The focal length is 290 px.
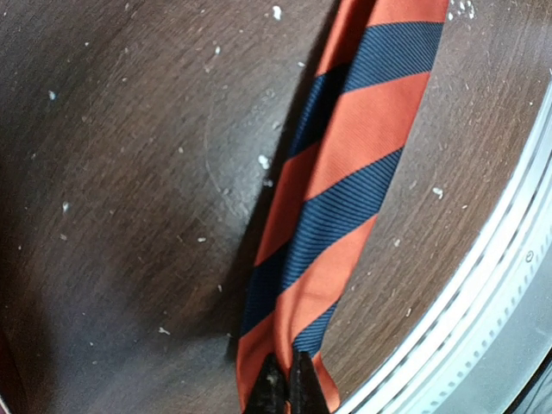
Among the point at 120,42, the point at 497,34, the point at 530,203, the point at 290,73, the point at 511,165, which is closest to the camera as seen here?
the point at 120,42

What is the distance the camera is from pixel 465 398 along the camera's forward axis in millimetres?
222

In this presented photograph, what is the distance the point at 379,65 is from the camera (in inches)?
3.31

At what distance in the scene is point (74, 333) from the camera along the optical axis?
0.083 m

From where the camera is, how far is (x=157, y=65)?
0.236 ft

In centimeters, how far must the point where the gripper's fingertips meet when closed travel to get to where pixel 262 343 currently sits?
1.1

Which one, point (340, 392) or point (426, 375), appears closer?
point (340, 392)

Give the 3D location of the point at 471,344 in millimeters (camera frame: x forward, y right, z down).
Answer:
(181, 148, 102)

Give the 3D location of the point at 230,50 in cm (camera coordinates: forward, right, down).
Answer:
(7.8, -1.6, -5.0)

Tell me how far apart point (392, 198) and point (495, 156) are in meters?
0.084

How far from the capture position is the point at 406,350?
5.93 inches

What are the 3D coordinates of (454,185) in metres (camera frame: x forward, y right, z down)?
(0.126, 0.084, -0.015)

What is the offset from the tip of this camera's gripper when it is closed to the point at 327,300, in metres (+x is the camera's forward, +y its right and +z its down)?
(0.008, 0.015, -0.021)

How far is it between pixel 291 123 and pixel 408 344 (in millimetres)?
140

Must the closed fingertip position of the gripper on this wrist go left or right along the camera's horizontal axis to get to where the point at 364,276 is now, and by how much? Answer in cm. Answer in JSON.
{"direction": "right", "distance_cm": 3.4}

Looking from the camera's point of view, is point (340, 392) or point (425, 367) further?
point (425, 367)

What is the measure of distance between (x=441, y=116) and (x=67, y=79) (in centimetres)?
14.3

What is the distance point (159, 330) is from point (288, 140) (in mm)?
82

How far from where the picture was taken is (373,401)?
0.157 m

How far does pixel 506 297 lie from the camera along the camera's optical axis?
7.19 inches

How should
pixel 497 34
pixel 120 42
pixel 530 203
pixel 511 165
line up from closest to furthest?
1. pixel 120 42
2. pixel 497 34
3. pixel 511 165
4. pixel 530 203

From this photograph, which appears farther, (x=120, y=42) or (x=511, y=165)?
(x=511, y=165)

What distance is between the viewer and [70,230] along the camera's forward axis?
75 mm

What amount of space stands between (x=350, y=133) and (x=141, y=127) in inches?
2.51

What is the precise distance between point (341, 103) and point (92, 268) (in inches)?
3.78

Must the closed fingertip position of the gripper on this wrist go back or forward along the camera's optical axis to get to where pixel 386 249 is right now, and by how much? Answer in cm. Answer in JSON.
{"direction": "forward", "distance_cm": 2.7}

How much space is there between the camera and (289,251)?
3.53 inches
